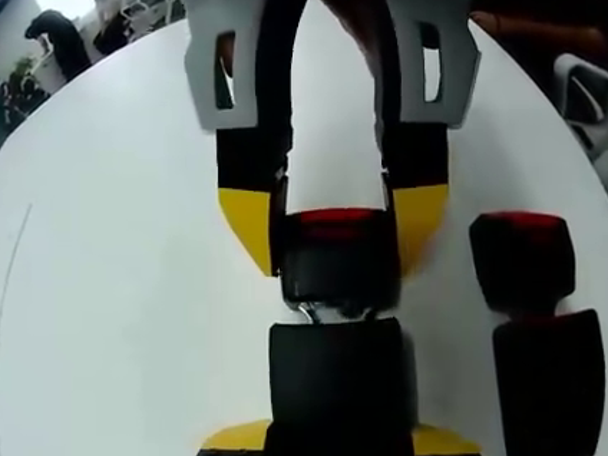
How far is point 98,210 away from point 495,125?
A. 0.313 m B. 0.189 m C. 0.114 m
A.
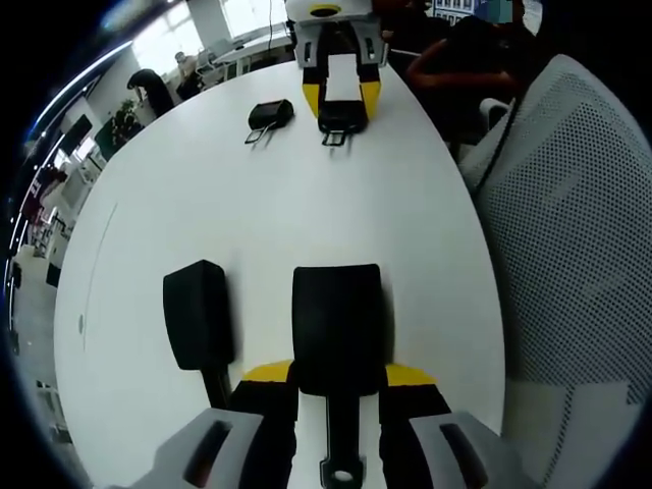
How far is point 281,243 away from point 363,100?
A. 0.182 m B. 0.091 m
A.
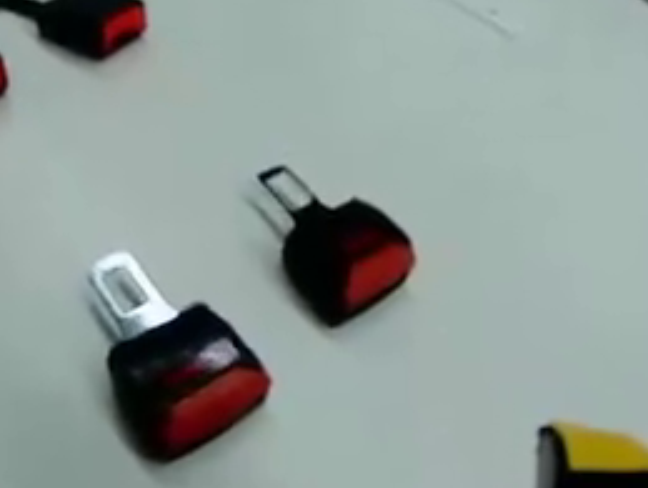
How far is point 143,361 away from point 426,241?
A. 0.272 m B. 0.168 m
B.
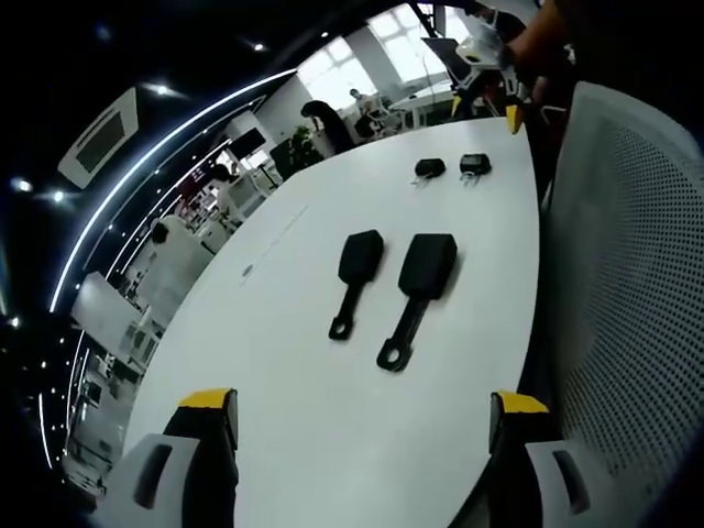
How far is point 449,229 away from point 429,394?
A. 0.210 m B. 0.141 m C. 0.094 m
A.
